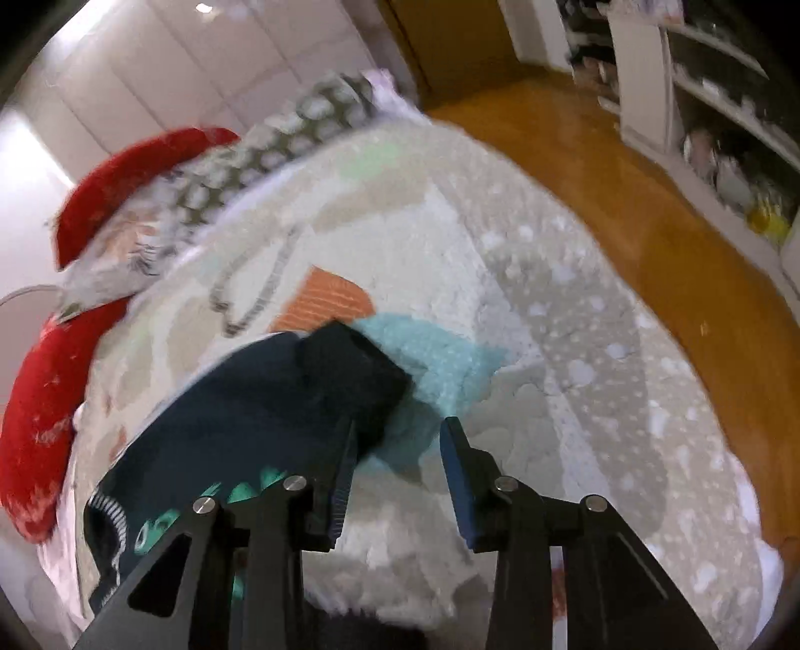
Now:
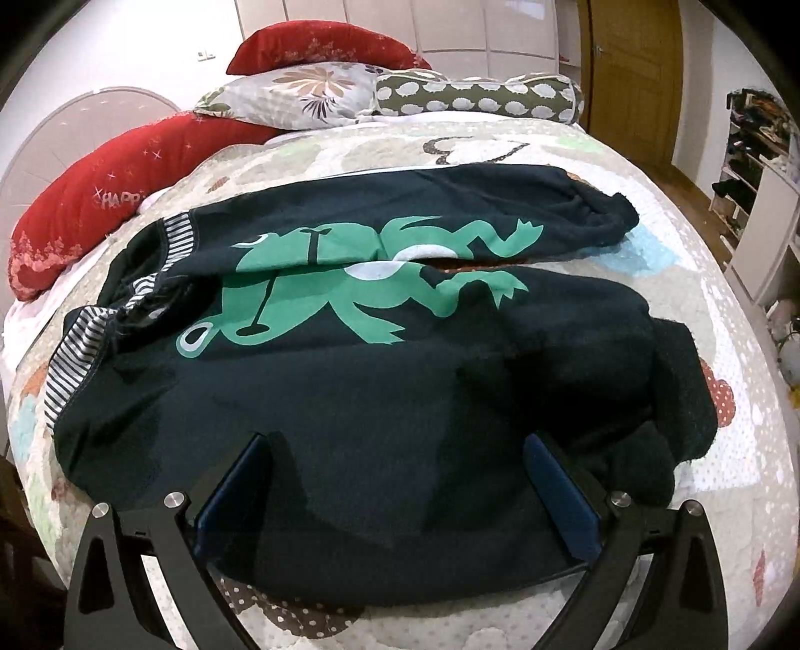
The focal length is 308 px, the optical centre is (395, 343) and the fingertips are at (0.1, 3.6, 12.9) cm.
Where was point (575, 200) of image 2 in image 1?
[317, 399]
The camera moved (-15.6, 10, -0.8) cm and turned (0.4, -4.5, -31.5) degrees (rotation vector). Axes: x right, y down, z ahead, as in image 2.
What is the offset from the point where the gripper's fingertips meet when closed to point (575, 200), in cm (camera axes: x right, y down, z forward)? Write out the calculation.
Same point in image 1: (317, 399)
Lens distortion: too large to triangulate
Depth by eye ≈ 16.1 cm
Right of the camera ≈ 11.9 cm
Down from the camera ≈ -9.5 cm
From the fingertips = (right, down, depth) - fingertips = (11.9, -9.5, 16.1) - (0.1, 3.6, 12.9) = (11.8, -13.1, 3.2) cm
Between the fingers? no
